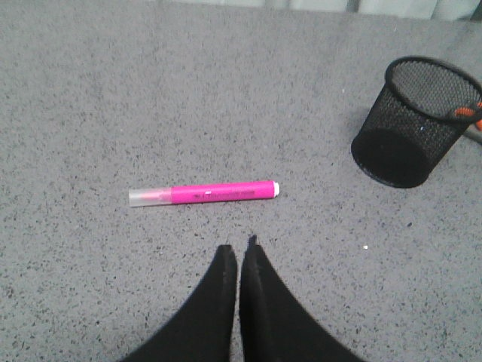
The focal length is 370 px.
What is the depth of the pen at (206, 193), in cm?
32.1
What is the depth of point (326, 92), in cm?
45.8
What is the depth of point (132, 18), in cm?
50.2
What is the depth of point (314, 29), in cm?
54.9
